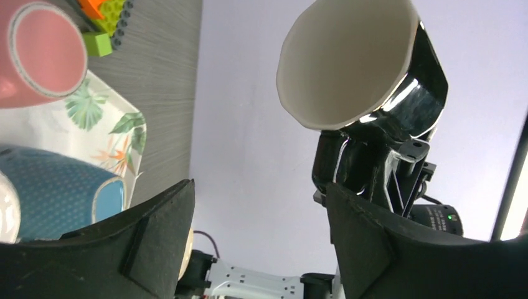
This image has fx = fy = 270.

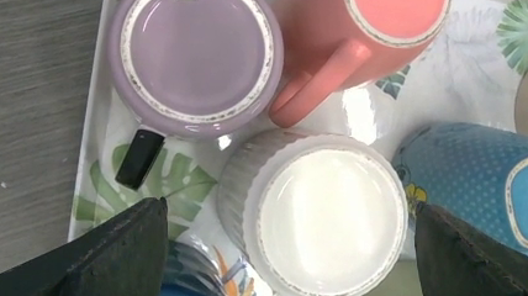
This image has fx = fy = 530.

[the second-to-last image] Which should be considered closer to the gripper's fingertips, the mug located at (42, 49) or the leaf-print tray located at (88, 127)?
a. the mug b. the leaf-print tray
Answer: a.
